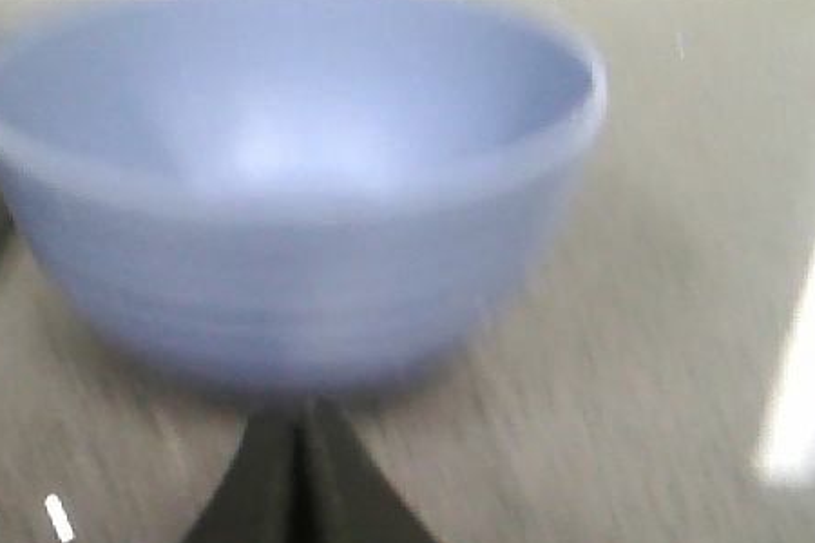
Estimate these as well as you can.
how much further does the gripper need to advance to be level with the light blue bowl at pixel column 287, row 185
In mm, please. Estimated 164 mm.
